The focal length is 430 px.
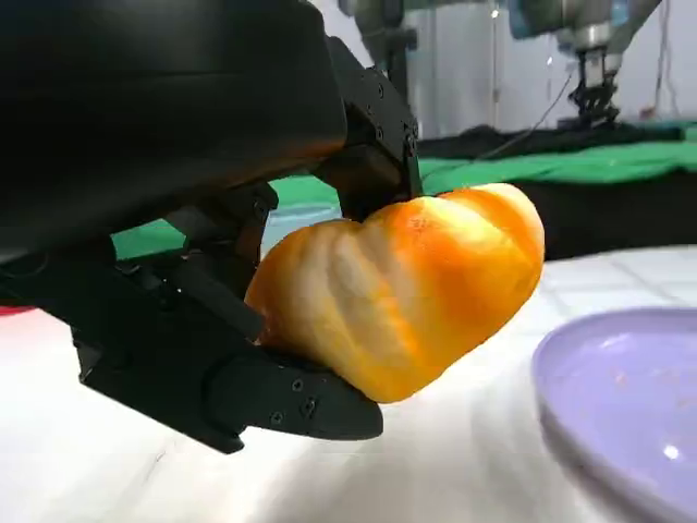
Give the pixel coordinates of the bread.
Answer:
(408, 294)

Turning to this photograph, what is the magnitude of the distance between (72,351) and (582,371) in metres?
0.42

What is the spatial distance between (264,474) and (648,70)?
178.8 centimetres

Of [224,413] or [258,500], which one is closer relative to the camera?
[224,413]

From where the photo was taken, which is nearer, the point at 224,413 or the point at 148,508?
the point at 224,413

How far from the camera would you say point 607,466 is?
168 millimetres

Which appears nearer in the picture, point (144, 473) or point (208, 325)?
point (208, 325)

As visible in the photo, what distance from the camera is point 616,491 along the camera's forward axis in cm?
18.2

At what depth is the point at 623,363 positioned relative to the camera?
0.852 feet

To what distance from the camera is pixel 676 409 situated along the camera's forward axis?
224mm

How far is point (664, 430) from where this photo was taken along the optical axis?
0.21 metres

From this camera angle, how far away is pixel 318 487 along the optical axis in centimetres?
20.4

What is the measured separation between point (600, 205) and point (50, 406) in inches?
22.44

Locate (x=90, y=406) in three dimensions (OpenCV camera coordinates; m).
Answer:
(-0.184, 0.101, 0.296)

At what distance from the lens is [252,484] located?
211mm

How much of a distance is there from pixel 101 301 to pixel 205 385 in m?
0.03

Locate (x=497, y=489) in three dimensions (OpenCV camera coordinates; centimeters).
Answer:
(6.4, 10.2, 19.1)

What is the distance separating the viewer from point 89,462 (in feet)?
0.79
